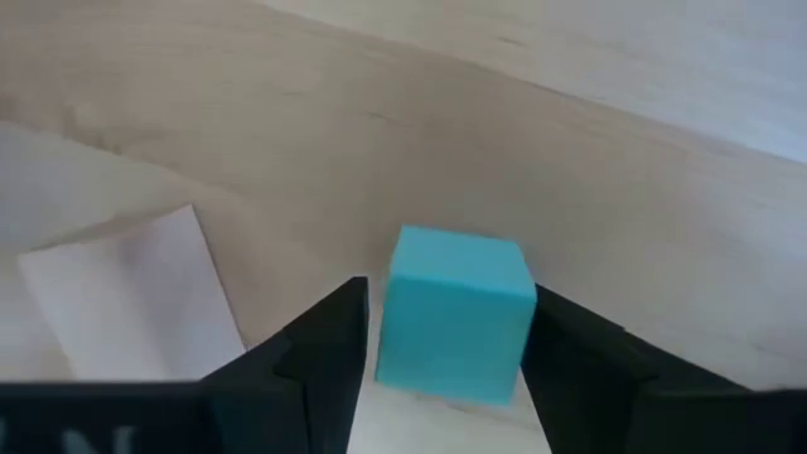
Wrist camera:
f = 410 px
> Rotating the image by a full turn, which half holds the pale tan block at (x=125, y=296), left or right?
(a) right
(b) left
(b)
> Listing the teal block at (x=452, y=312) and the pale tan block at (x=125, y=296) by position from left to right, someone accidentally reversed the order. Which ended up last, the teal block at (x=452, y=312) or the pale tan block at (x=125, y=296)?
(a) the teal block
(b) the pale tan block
(b)
